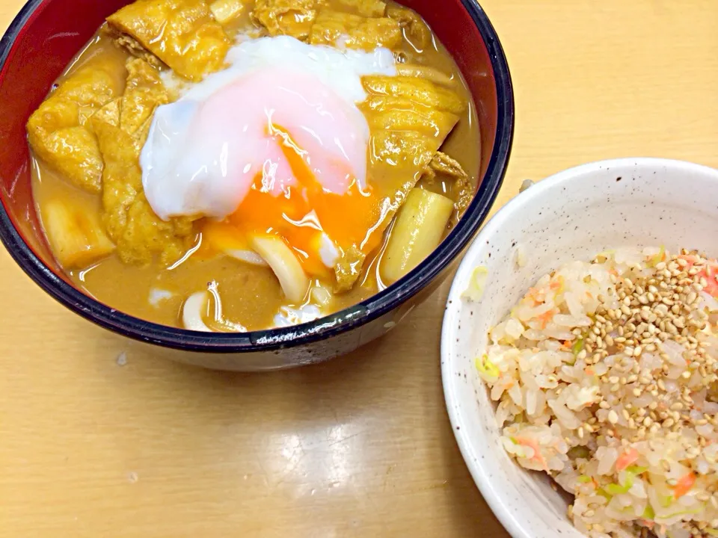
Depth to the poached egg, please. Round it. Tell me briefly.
0.28 m, roughly.

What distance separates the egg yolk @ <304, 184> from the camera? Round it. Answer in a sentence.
It's about 0.28 m away.

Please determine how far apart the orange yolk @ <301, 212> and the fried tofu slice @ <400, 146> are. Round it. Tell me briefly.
0.04 m

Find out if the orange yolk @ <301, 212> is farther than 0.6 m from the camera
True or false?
False

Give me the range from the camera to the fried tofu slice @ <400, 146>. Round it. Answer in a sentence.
That's 0.28 m.

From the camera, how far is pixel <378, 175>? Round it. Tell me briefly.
0.28 m, roughly.

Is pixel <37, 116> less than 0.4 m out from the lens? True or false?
True

